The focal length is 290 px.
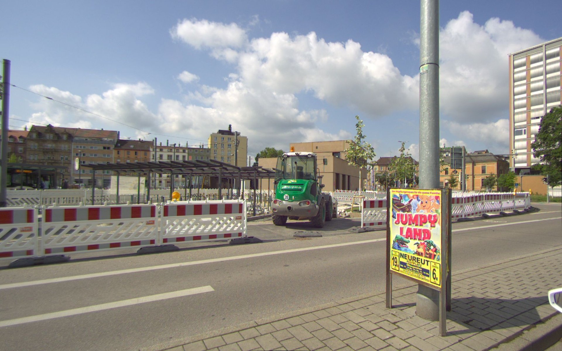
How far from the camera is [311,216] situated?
1030cm

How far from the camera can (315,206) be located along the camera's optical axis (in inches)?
393

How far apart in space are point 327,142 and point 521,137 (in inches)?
2735

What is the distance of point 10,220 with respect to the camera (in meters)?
5.43

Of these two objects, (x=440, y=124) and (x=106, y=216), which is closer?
(x=440, y=124)

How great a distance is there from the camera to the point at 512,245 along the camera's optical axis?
6.73m

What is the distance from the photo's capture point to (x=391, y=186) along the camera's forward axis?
3077 millimetres

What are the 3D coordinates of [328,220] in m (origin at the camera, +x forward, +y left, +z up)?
(11.98, -1.88, -1.69)

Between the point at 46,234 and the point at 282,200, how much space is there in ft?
22.4

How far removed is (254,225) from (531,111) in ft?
313

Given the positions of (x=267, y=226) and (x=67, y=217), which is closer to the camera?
(x=67, y=217)

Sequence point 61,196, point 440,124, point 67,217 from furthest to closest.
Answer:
point 61,196 → point 67,217 → point 440,124

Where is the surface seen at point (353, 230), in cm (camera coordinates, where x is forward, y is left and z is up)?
(961, -235, -171)

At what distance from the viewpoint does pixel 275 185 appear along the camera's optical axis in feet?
33.3

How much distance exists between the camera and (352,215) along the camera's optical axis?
13581 mm

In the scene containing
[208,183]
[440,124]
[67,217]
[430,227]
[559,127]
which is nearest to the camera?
[440,124]

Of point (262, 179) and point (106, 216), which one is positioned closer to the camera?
point (106, 216)

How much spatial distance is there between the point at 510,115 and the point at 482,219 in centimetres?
8857

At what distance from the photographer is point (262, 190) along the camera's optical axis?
29788mm

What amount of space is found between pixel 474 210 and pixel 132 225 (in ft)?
51.1

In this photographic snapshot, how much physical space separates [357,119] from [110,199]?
16588mm

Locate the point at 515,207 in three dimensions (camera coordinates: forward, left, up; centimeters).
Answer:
(1794, -1447, -180)

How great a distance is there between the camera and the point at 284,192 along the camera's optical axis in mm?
9918
